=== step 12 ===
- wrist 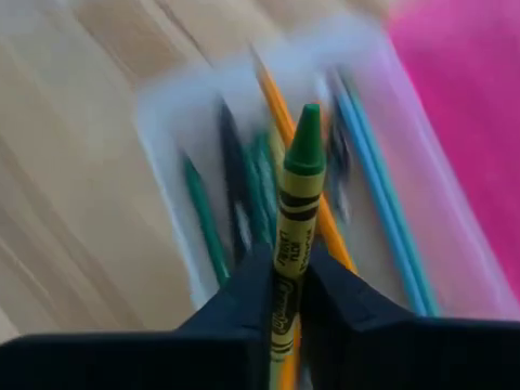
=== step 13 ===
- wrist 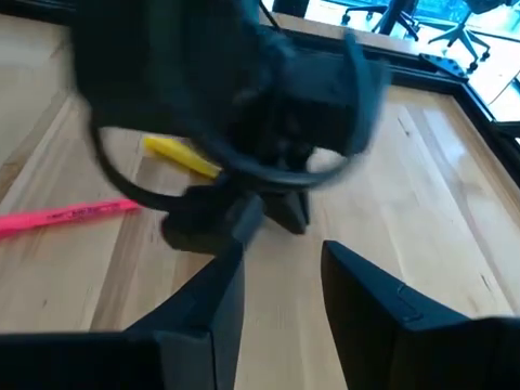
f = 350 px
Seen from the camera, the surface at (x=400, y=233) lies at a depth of 31.4cm.
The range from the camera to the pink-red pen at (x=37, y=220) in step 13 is 24.0cm.
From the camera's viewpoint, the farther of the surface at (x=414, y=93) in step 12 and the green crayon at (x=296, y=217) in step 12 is the surface at (x=414, y=93) in step 12.
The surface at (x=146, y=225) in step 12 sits 19.3cm from the camera.
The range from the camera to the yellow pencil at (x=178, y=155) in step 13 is 31.4cm.
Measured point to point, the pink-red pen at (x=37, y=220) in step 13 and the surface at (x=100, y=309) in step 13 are 8.1cm apart.
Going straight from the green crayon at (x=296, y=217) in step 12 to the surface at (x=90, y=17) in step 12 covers 21.1cm.
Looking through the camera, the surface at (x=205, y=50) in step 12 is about 21.2cm away.
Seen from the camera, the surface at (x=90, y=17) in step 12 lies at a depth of 21.2cm.
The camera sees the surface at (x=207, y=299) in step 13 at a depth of 6.9cm.
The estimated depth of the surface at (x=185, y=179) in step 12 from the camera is 19.8cm.
